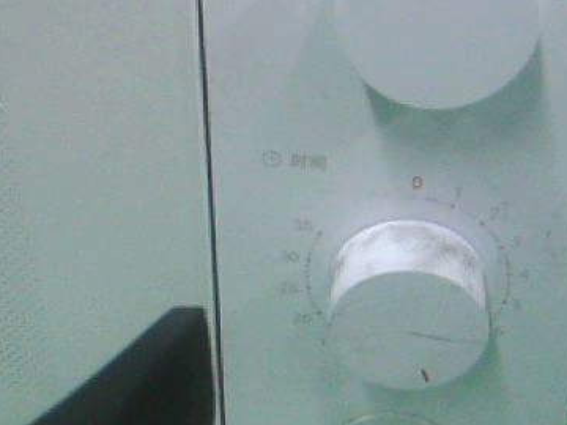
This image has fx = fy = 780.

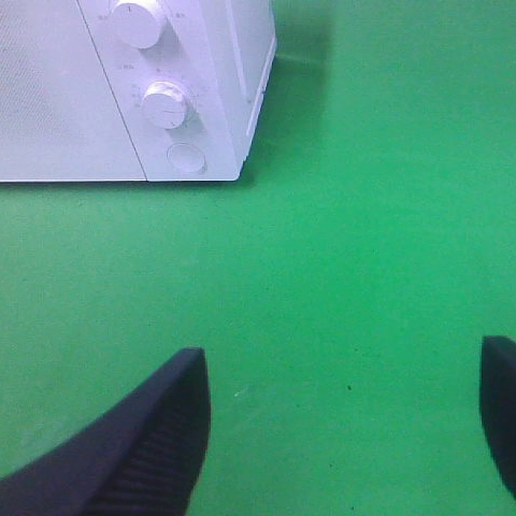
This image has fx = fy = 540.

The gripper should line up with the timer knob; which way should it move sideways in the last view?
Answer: left
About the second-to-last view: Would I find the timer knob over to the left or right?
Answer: right
